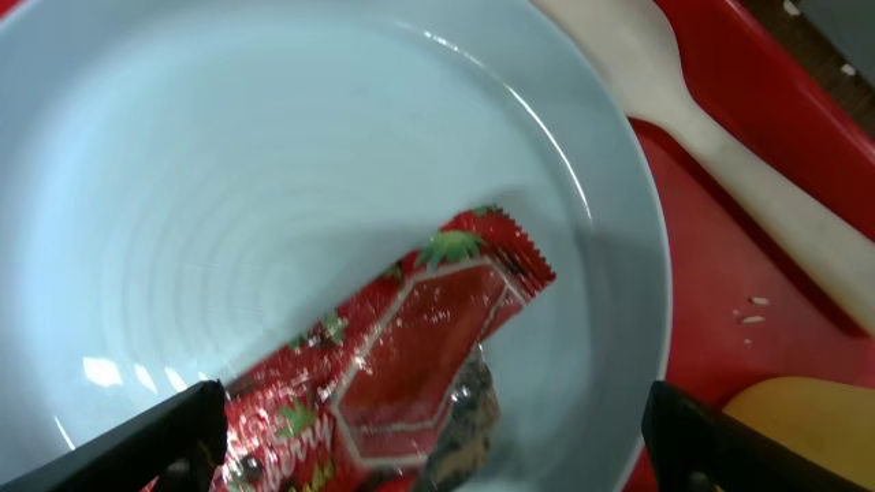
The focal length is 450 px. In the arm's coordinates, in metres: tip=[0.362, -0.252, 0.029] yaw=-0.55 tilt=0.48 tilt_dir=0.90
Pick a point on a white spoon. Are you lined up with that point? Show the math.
White spoon: pixel (621, 32)
Going straight down, the gripper lands at: (430, 382)
Error right in the picture ≈ 0.054 m
Error up in the picture ≈ 0.096 m
Picture right, in the arm's axes = (cos(yaw), sin(yaw)) = (cos(-0.55), sin(-0.55)) = (0.853, -0.523)
Picture up, in the arm's axes = (-sin(yaw), cos(yaw)) = (0.523, 0.853)
Move = error right * picture right + error up * picture up = 0.054 * (0.853, -0.523) + 0.096 * (0.523, 0.853) = (0.096, 0.054) m
New position = tip + move = (0.362, -0.252) + (0.096, 0.054) = (0.458, -0.198) m
Length of the move = sqrt(0.096^2 + 0.054^2) = 0.110 m
Lined up (within 0.02 m)? 0.110 >= 0.02, so no
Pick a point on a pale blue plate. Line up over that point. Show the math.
Pale blue plate: pixel (248, 141)
Going straight down, the gripper lands at: (430, 382)
Error right in the picture ≈ -0.052 m
Error up in the picture ≈ 0.063 m
Picture right, in the arm's axes = (cos(yaw), sin(yaw)) = (cos(-0.55), sin(-0.55)) = (0.853, -0.523)
Picture up, in the arm's axes = (-sin(yaw), cos(yaw)) = (0.523, 0.853)
Move = error right * picture right + error up * picture up = -0.052 * (0.853, -0.523) + 0.063 * (0.523, 0.853) = (-0.011, 0.081) m
New position = tip + move = (0.362, -0.252) + (-0.011, 0.081) = (0.351, -0.171) m
Length of the move = sqrt((-0.011)^2 + 0.081^2) = 0.082 m
Lined up before the move (within 0.02 m)? 0.082 >= 0.02, so no
